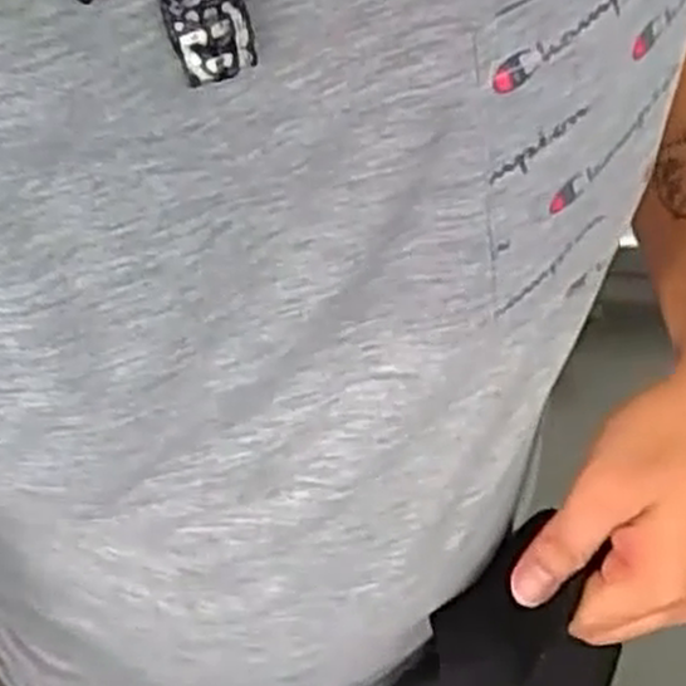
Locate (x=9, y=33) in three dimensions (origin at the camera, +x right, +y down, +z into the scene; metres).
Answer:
(-0.066, -0.061, 0.195)

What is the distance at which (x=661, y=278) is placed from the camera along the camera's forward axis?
0.433 m

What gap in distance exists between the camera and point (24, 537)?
0.373m

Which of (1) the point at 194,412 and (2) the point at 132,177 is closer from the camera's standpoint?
(2) the point at 132,177

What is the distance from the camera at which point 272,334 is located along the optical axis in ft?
0.890

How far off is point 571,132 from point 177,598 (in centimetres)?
21.8

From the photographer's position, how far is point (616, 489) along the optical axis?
14.95 inches

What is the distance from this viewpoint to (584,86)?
26.4cm

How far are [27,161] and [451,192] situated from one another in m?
0.111

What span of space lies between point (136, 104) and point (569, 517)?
0.251m

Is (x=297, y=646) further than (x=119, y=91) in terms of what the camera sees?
Yes

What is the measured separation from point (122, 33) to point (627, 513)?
10.23 inches

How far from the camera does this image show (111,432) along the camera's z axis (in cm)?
26.5

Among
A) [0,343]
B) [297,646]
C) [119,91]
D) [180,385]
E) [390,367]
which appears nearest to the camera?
[119,91]

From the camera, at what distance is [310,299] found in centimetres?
26.8

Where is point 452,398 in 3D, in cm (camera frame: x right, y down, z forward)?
(3.5, 1.8, 31.9)

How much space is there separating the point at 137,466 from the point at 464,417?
11.1 centimetres

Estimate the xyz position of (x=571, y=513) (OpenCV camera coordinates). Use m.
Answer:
(0.088, 0.066, 0.389)

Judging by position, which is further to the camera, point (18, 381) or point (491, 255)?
point (491, 255)

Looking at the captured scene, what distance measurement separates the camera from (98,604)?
391 mm

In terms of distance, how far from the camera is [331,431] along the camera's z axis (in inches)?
12.39

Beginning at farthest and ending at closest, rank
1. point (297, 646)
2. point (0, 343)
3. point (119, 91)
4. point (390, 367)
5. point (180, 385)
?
1. point (297, 646)
2. point (390, 367)
3. point (180, 385)
4. point (0, 343)
5. point (119, 91)

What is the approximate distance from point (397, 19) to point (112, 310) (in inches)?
3.82
